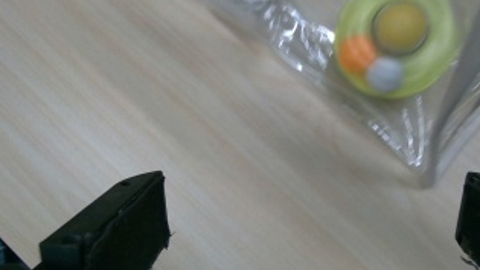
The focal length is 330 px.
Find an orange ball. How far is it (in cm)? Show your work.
Pixel: (357, 54)
Endpoints: (339, 54), (377, 54)
Apparent size = 377 - 339 = 38 px
Real size: about 2.7 cm
Depth = focal length * real size / apparent size = 330 * 2.7 / 38 = 23.4 cm
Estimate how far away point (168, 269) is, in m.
0.266
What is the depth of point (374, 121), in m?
0.269
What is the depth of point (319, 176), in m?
0.268
